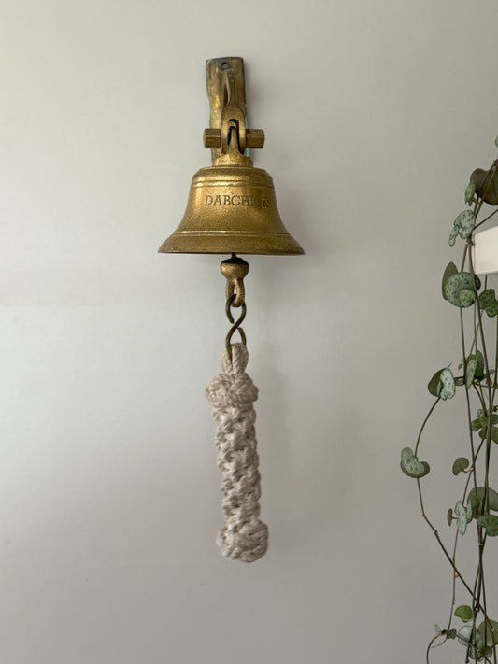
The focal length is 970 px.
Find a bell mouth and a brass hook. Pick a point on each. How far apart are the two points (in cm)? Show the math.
Bell mouth: at (230, 244), depth ≈ 71.4 cm
Brass hook: at (234, 324), depth ≈ 77.6 cm
Gap in the image plane ≈ 5.9 cm
Depth gap = 77.6 - 71.4 = 6.2 cm
Distance = sqrt(gap in the image plane^2 + depth gap^2) = sqrt(5.9^2 + 6.2^2) = 8.6 cm
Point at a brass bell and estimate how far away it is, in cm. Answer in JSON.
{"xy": [230, 181], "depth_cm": 72.6}
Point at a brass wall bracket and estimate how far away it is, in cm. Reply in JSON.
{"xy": [229, 113], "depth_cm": 74.9}
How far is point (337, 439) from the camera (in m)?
0.829
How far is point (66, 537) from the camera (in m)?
0.813
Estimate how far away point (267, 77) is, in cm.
79.3
